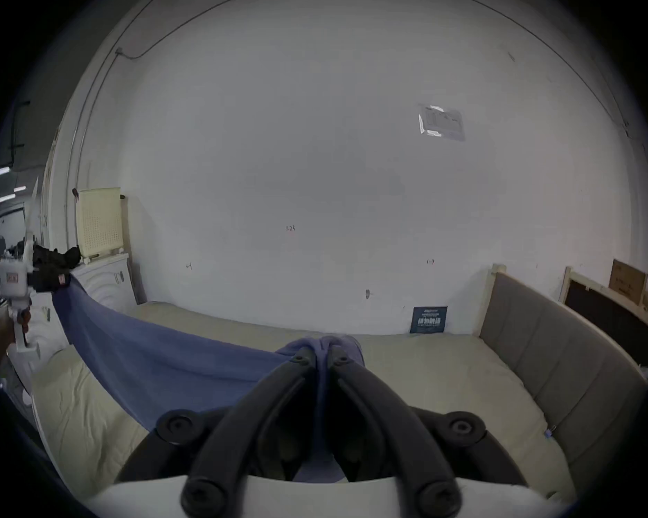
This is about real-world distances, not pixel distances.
d(the point at column 354, row 382, the point at column 490, row 286): 97.8 cm
d(the point at column 397, row 326, the point at column 166, row 232): 140.1 cm
d(the point at column 440, row 345, the point at column 193, row 278): 130.4 cm
